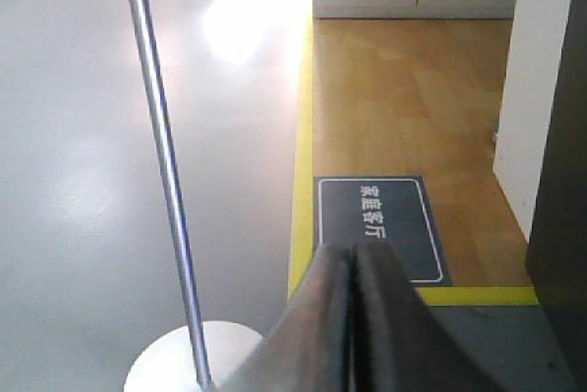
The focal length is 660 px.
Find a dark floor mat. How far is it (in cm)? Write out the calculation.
Location: (377, 226)
Endpoints: (317, 231), (435, 231)
Size in pixels = 435 - 317 = 118 px
Physical size ≈ 29.4 cm
Depth = focal length · physical size / size in pixels = 660 · 29.4 / 118 = 164.4 cm
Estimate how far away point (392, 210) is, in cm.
171.0
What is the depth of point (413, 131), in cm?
209.3
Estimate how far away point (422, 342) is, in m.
0.081
